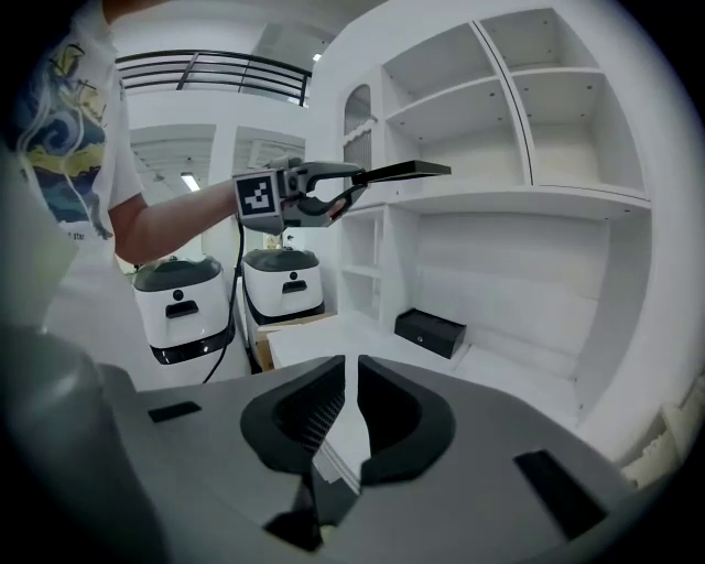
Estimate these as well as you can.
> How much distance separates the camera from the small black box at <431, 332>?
Somewhere near 535 mm.
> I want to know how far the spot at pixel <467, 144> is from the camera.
Somewhere near 445 mm.
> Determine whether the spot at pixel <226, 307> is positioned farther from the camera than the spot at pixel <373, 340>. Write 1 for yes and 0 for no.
1
